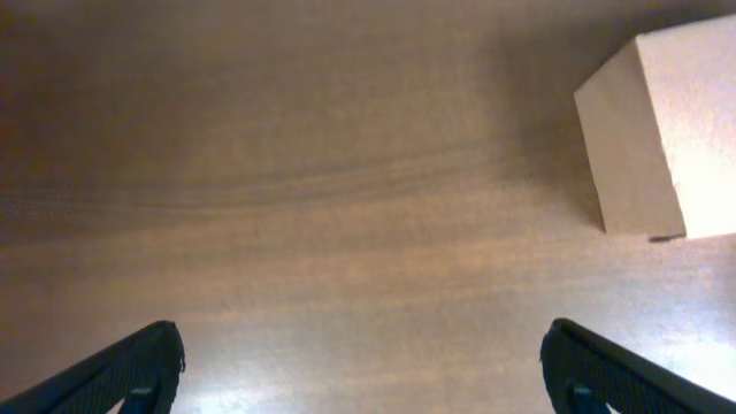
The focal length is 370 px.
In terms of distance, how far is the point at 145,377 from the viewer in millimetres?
80

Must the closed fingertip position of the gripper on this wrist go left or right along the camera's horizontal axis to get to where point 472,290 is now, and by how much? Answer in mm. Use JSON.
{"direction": "right", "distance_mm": 95}

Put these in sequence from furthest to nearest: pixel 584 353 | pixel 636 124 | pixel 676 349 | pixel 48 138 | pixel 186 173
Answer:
pixel 48 138
pixel 186 173
pixel 676 349
pixel 636 124
pixel 584 353

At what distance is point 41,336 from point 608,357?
521 millimetres

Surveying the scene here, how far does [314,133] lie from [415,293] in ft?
0.607

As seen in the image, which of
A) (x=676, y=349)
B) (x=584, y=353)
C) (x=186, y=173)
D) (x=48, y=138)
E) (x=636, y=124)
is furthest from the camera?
(x=48, y=138)

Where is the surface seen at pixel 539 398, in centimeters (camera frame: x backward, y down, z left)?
(-32.3, 16.6, -14.9)

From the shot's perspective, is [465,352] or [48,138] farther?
[48,138]

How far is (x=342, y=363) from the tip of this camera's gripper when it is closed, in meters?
0.278

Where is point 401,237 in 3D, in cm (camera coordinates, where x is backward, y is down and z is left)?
(-35.3, 2.8, -3.1)

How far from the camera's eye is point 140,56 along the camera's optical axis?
415 mm

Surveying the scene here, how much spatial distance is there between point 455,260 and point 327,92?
8.22 inches

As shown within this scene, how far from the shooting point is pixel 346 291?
13.98 inches

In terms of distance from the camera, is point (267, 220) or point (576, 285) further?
point (267, 220)

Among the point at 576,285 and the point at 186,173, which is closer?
the point at 576,285

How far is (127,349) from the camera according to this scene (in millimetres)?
76

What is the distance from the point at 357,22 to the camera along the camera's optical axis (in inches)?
15.09

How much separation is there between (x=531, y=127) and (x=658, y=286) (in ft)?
0.578

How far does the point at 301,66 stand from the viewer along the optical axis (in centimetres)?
38.6

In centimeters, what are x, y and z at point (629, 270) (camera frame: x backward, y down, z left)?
(-32.3, 5.5, -22.8)

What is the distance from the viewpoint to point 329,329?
0.353 metres

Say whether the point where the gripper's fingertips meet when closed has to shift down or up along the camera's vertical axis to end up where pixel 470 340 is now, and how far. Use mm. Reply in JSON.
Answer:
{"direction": "down", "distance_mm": 86}

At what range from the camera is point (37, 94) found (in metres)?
0.429

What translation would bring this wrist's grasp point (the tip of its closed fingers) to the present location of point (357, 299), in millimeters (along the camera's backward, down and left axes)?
(-258, 53, 10)

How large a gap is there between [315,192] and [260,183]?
59 millimetres

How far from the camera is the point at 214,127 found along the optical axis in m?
0.392

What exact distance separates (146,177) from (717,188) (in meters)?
0.483
